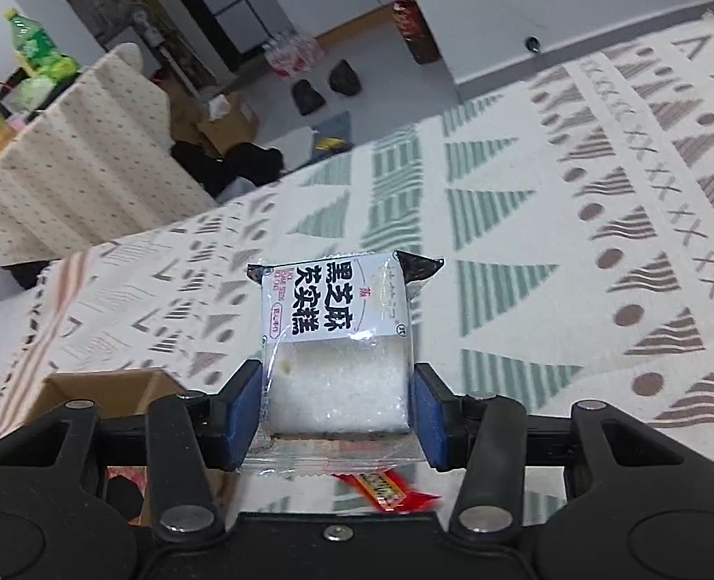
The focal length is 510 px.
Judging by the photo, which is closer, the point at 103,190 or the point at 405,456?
the point at 405,456

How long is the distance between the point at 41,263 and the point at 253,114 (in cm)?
123.2

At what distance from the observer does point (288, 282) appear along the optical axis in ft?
0.488

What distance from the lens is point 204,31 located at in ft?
9.783

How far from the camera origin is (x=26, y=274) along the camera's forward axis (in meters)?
1.374

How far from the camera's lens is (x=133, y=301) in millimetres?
621

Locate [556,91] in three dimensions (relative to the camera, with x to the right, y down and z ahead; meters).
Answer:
(0.196, -0.188, 0.440)

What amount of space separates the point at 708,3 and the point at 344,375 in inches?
64.75

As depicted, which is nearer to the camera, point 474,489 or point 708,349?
point 474,489

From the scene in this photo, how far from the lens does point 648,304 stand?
0.859ft

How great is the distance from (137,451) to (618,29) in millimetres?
1570

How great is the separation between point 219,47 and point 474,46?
7.729ft

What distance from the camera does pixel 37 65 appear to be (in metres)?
0.867

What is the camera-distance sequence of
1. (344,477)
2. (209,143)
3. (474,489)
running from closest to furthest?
1. (474,489)
2. (344,477)
3. (209,143)

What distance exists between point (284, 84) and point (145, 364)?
2235mm

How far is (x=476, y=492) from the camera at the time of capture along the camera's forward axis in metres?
0.065

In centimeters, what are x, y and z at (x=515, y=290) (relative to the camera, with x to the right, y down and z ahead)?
(10.4, 0.1, 32.6)

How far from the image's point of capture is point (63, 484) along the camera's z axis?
0.059 m

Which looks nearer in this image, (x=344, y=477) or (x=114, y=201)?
(x=344, y=477)

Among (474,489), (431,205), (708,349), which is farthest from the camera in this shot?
(431,205)

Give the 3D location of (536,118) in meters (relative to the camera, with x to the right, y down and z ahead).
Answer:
(0.167, -0.156, 0.431)

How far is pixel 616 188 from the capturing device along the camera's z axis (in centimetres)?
32.8

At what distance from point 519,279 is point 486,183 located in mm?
114
